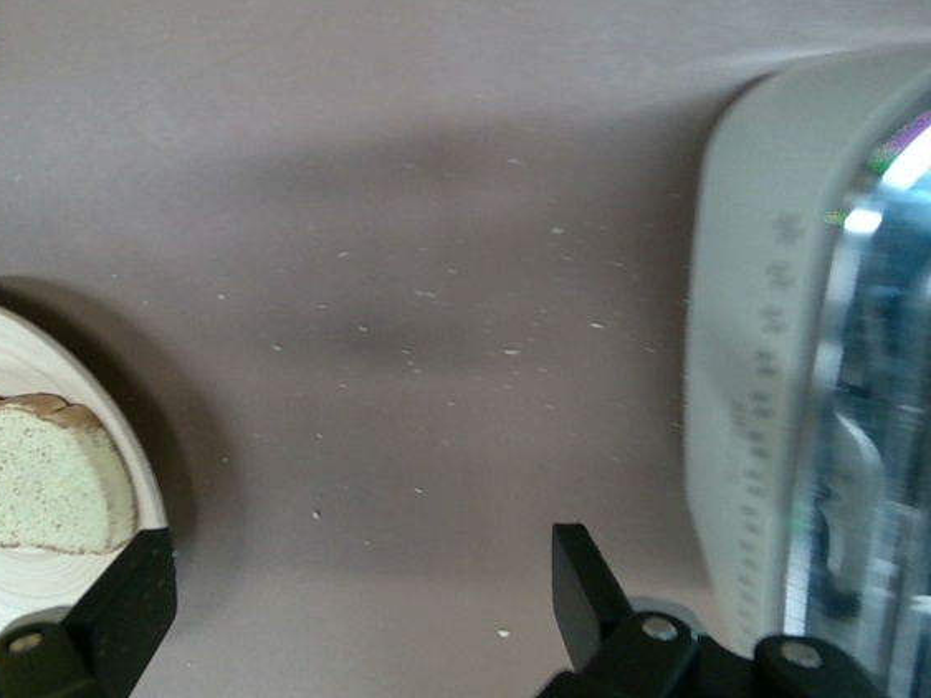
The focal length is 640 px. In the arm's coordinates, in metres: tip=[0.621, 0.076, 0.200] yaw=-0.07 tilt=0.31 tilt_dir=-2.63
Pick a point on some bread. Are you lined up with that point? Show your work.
Bread: at (47, 478)
Going straight down, the gripper lands at: (478, 310)
Offset right in the picture ≈ -0.266 m
Offset up in the picture ≈ -0.115 m
Picture right, in the arm's axes = (cos(yaw), sin(yaw)) = (cos(-0.07), sin(-0.07)) = (0.998, -0.070)
Picture up, in the arm's axes = (-sin(yaw), cos(yaw)) = (0.070, 0.998)
Move = offset right * picture right + offset up * picture up = -0.266 * (0.998, -0.070) + (-0.115) * (0.070, 0.998) = (-0.274, -0.096) m
New position = tip + move = (0.621, 0.076) + (-0.274, -0.096) = (0.347, -0.020) m
Distance to move = sqrt((-0.274)^2 + (-0.096)^2) = 0.290 m
Lined up (within 0.02 m)? 0.290 >= 0.02, so no
